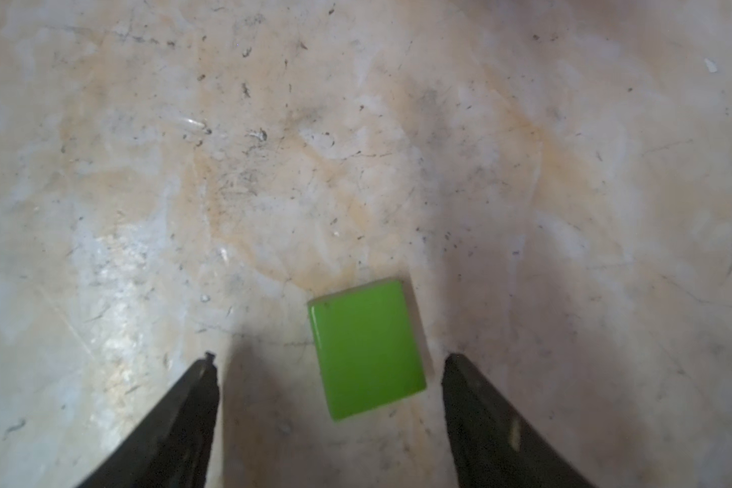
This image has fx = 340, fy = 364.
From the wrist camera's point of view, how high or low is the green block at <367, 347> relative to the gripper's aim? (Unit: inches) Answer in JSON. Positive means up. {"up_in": 0.2}
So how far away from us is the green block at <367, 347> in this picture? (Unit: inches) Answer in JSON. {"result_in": 3.9}
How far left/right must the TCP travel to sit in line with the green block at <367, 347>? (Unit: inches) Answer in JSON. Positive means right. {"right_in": 0.5}
